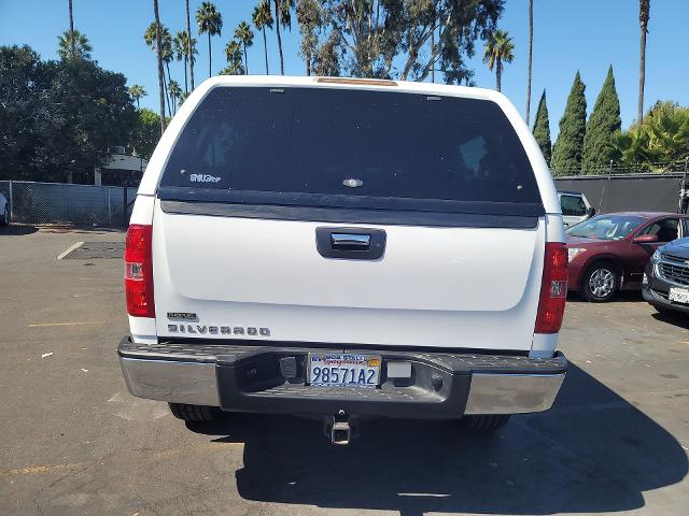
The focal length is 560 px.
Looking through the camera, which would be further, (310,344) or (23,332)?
(23,332)

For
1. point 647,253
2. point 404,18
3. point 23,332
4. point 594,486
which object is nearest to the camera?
point 594,486

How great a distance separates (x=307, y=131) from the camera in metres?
3.08

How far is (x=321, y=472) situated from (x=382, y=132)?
6.82 feet

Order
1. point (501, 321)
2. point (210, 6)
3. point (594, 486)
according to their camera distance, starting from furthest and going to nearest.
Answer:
point (210, 6), point (594, 486), point (501, 321)

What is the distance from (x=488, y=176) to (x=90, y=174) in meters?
29.4

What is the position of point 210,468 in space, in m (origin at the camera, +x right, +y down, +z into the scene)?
(-0.83, 1.30, 3.44)

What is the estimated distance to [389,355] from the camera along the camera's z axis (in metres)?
2.80

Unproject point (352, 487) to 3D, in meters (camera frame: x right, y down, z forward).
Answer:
(0.05, 1.35, 3.26)

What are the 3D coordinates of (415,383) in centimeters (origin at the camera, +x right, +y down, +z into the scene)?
(36, 64, 283)

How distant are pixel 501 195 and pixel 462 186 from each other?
0.68 ft

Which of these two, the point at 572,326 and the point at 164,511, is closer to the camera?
the point at 164,511

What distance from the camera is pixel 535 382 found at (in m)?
2.76

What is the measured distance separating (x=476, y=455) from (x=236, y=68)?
2234 inches

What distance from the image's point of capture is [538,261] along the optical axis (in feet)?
9.23

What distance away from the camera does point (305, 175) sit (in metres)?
2.92

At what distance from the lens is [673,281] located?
7.54m

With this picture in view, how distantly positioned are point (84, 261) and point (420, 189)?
35.4 feet

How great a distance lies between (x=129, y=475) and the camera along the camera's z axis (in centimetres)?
332

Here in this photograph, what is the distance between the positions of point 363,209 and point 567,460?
7.56 ft

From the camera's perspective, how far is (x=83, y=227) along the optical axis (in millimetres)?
20578

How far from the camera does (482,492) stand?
3.26 m
